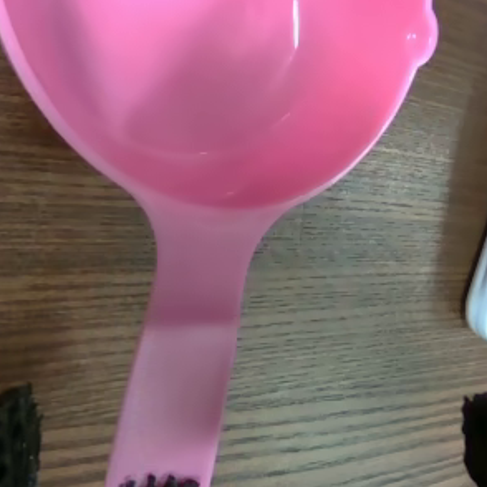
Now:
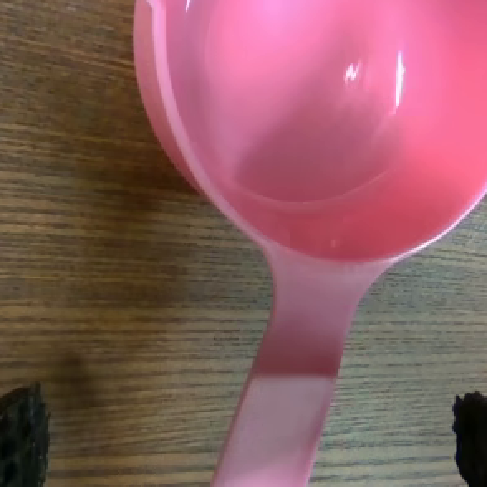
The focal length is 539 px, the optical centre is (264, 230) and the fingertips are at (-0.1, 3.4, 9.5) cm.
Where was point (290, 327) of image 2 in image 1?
[178, 282]
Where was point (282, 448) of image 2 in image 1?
[184, 409]
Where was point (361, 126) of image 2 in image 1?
[259, 71]
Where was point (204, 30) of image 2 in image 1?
out of view
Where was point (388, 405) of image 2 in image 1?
[315, 360]
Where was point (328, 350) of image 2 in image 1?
[224, 305]
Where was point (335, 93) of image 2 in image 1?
[229, 36]
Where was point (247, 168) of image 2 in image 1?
[133, 118]
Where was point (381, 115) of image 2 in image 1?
[279, 58]
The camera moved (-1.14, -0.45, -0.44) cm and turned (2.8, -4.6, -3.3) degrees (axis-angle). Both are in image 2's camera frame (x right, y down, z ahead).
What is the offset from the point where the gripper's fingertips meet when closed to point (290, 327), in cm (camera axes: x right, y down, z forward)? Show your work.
Match in image 1: (178, 282)
Lens distortion: small
Corrected for the turn = (178, 282) rotated by (-2.8, 4.6, 3.3) degrees = (218, 304)
Disparity in x = 218 − 290 = -72 px
Pixels from centre = 218 − 264 = -46 px
Depth = (focal length × move right − pixels from centre × move ahead) ÷ disparity = (539 × (-1.14) − (-46) × (-0.44)) ÷ (-72) = (-614.46 − 20.24) ÷ (-72) = -634.7 ÷ (-72) = 8.8 cm
Right of the camera = (x − centre x) × depth ÷ focal length = (290 − 264) × 8.8 ÷ 539 = 0.4 cm
Down from the camera = (y − centre y) × depth ÷ focal length = (327 − 230) × 8.8 ÷ 539 = 1.6 cm
Offset = (right, down, depth) − fingertips = (0.4, 1.6, 8.8) − (-0.1, 3.4, 9.5) = (0.5, -1.8, -0.7) cm
Between the fingers? no
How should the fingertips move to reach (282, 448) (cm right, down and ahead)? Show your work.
Match in image 1: (184, 409)
Lens distortion: small
Corrected for the turn = (184, 409) rotated by (-2.8, 4.6, 3.3) degrees = (216, 433)
Disparity in x = 216 − 282 = -66 px
Pixels from centre = 216 − 264 = -48 px
Depth = (focal length × move right − pixels from centre × move ahead) ÷ disparity = (539 × (-1.14) − (-48) × (-0.44)) ÷ (-66) = (-614.46 − 21.12) ÷ (-66) = -635.58 ÷ (-66) = 9.6 cm
Right of the camera = (x − centre x) × depth ÷ focal length = (282 − 264) × 9.6 ÷ 539 = 0.3 cm
Down from the camera = (y − centre y) × depth ÷ focal length = (448 − 230) × 9.6 ÷ 539 = 3.9 cm
Offset = (right, down, depth) − fingertips = (0.3, 3.9, 9.6) − (-0.1, 3.4, 9.5) = (0.4, 0.5, 0.1) cm
Between the fingers? yes
